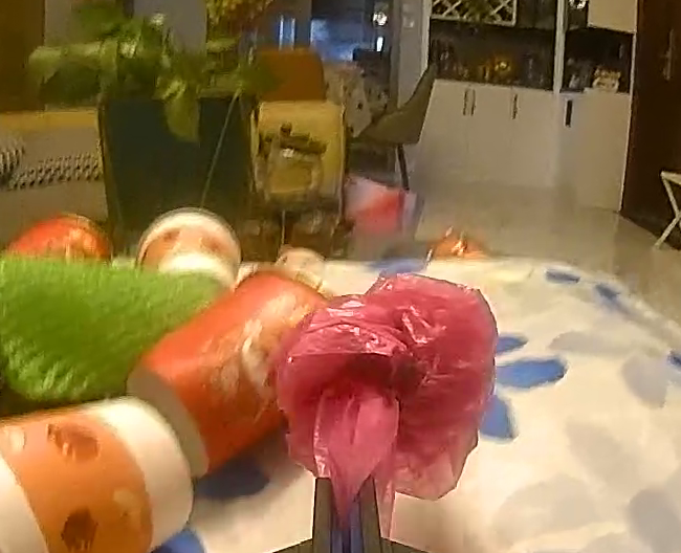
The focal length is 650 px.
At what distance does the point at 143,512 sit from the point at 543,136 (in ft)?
16.83

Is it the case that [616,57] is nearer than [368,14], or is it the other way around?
[616,57]

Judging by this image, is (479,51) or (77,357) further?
(479,51)

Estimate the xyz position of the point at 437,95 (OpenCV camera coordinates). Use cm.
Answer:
(75.9, -144.0, 497.1)

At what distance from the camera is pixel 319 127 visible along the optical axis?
2204mm

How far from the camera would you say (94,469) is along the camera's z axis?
0.575ft

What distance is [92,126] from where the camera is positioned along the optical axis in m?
2.28

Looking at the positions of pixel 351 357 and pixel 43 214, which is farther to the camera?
pixel 43 214

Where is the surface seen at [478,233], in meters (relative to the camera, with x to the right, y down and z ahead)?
(0.715, -0.233, 3.331)

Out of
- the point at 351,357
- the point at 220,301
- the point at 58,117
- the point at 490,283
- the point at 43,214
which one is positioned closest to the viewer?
the point at 351,357

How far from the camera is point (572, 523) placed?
0.641 ft

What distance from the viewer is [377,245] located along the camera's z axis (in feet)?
3.66

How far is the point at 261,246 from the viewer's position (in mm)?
934

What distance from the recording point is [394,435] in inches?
5.57

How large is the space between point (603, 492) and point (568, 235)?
132.89 inches

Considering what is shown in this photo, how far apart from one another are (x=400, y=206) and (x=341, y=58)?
119.96 inches

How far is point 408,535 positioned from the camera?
0.658 feet

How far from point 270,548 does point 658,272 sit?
2918 mm

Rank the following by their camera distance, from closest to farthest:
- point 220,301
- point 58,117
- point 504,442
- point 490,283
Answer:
point 504,442 → point 220,301 → point 490,283 → point 58,117

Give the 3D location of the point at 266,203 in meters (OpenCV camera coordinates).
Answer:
(-0.126, -0.126, 1.106)

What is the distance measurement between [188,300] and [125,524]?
15.1 cm

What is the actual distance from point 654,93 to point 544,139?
45.21 inches

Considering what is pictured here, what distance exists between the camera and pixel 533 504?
0.21 m
